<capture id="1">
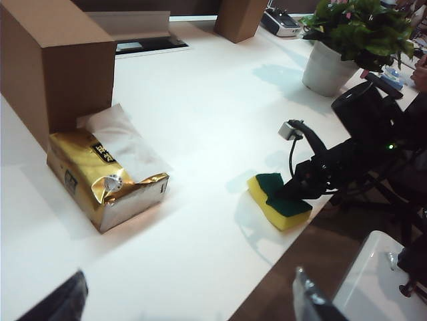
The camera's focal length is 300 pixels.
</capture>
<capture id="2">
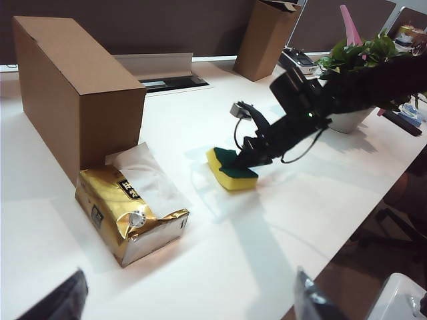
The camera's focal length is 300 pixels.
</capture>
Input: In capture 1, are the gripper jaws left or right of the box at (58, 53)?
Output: right
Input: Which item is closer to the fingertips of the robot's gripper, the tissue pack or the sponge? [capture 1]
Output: the tissue pack
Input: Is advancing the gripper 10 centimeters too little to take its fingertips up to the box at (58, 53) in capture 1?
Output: yes
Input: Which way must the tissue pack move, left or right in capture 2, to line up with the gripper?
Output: right
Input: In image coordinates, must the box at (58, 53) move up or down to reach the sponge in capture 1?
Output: down
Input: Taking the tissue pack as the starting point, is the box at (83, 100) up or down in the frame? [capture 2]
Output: up
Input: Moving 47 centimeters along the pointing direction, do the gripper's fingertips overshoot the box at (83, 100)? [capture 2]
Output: yes
